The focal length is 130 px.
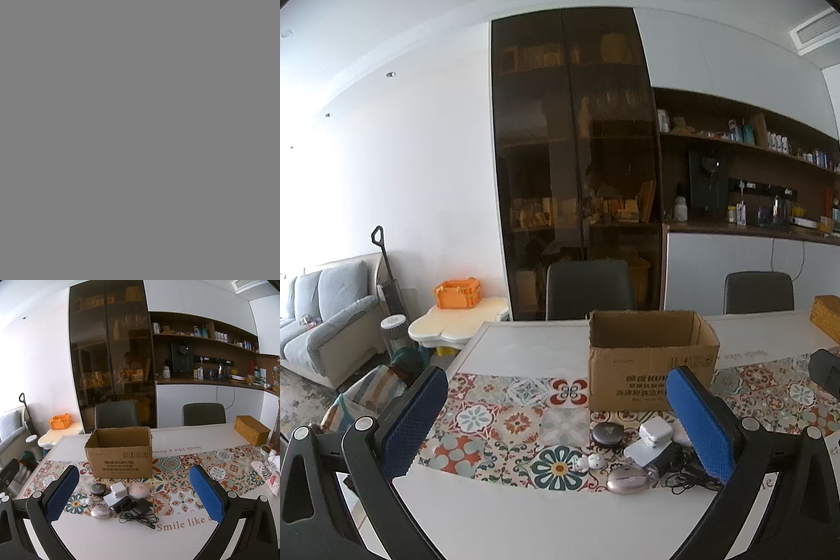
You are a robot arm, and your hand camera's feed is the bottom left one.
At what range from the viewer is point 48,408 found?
1690mm

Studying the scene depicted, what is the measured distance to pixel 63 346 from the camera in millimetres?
1405

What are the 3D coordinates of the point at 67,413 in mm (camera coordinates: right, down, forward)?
(-1048, -105, 1723)

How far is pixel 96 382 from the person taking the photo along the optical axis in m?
1.334

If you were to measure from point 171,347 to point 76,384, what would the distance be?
3.843 feet

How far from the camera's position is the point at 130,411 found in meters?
1.160

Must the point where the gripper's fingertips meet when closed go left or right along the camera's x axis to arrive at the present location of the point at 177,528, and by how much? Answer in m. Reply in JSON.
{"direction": "right", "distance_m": 0.115}

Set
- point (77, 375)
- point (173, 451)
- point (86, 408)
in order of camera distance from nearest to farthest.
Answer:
point (173, 451)
point (77, 375)
point (86, 408)

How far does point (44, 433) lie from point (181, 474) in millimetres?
2233

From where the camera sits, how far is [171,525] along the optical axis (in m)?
0.281

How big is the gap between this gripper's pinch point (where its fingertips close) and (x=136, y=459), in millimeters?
312

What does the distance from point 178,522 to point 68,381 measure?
1.889 metres

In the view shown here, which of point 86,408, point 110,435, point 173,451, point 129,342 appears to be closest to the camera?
point 110,435

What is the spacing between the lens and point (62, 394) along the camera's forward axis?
1637mm

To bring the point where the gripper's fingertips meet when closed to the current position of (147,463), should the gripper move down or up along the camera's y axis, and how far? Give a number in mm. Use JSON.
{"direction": "down", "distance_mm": 102}

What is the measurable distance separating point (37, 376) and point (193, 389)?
2.137m

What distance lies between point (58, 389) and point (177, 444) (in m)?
1.747

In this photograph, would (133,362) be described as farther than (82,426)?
No

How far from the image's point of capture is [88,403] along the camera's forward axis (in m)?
1.414

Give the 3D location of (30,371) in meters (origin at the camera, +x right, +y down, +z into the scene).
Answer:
(-1.719, -0.803, 1.465)

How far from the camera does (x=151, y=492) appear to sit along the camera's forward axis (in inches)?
16.17

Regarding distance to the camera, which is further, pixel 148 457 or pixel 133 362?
pixel 133 362

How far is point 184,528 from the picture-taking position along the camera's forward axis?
0.267m

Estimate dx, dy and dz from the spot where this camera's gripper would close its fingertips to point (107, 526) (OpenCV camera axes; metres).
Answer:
(-0.089, 0.267, 0.160)

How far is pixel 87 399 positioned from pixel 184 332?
4.693 ft

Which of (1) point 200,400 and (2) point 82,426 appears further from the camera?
(2) point 82,426

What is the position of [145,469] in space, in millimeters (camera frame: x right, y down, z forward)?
(20, 175, 447)
